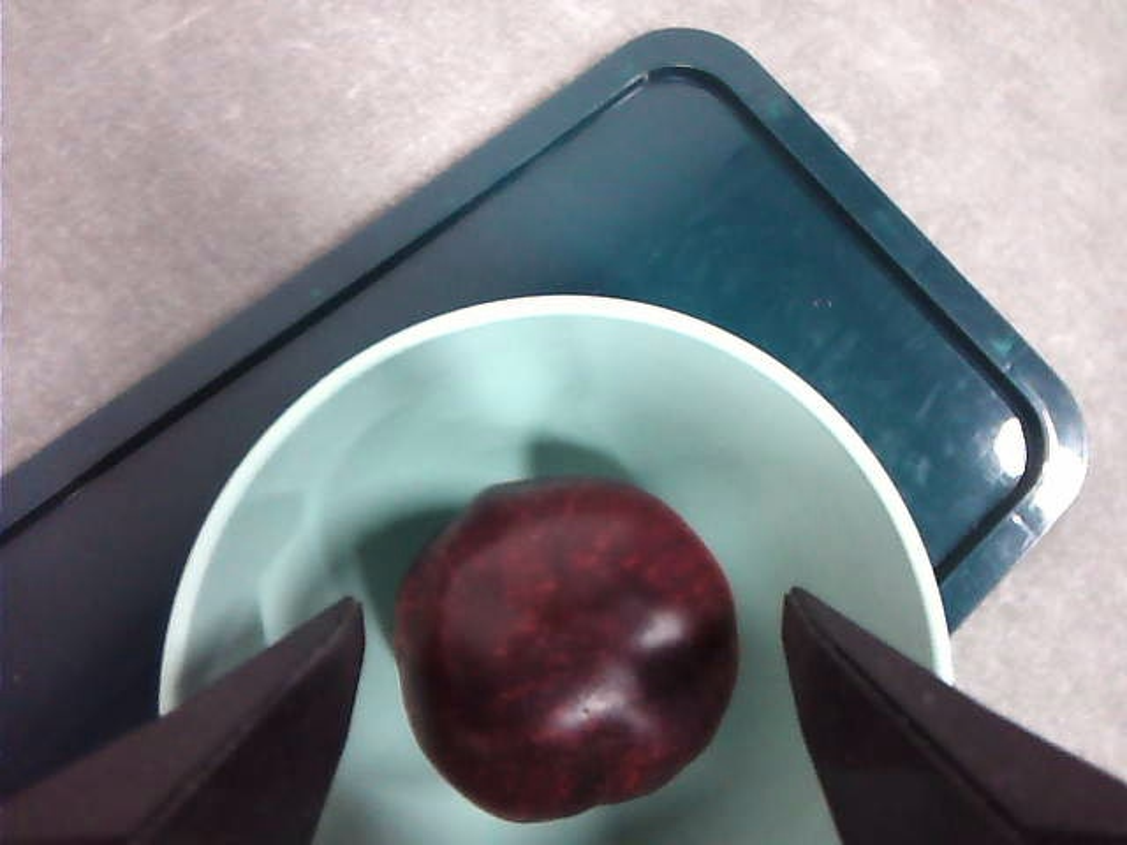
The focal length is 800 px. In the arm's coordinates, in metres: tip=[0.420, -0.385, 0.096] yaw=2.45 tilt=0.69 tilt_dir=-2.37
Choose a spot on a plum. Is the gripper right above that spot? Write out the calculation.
Plum: pixel (567, 645)
Spot straight below the gripper: (583, 616)
Error right in the picture ≈ -0.003 m
Error up in the picture ≈ -0.004 m
Picture right, in the arm's axes = (cos(yaw), sin(yaw)) = (cos(2.45), sin(2.45)) = (-0.770, 0.638)
Picture up, in the arm's axes = (-sin(yaw), cos(yaw)) = (-0.638, -0.770)
Move = error right × picture right + error up × picture up = -0.003 × (-0.770, 0.638) + (-0.004) × (-0.638, -0.770) = (0.005, 0.001) m
Target = tip + move = (0.420, -0.385) + (0.005, 0.001) = (0.425, -0.384) m
Distance to move = √(0.005² + 0.001²) = 0.005 m
Lined up (within 0.02 m)? 0.005 < 0.02, so yes
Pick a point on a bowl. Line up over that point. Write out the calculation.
Bowl: pixel (830, 477)
Spot straight below the gripper: (583, 616)
Error right in the picture ≈ 0.045 m
Error up in the picture ≈ 0.026 m
Picture right, in the arm's axes = (cos(yaw), sin(yaw)) = (cos(2.45), sin(2.45)) = (-0.770, 0.638)
Picture up, in the arm's axes = (-sin(yaw), cos(yaw)) = (-0.638, -0.770)
Move = error right × picture right + error up × picture up = 0.045 × (-0.770, 0.638) + 0.026 × (-0.638, -0.770) = (-0.051, 0.009) m
Target = tip + move = (0.420, -0.385) + (-0.051, 0.009) = (0.369, -0.376) m
Distance to move = √((-0.051)² + 0.009²) = 0.052 m
Lined up before moving (within 0.02 m)? 0.052 ≥ 0.02, so no
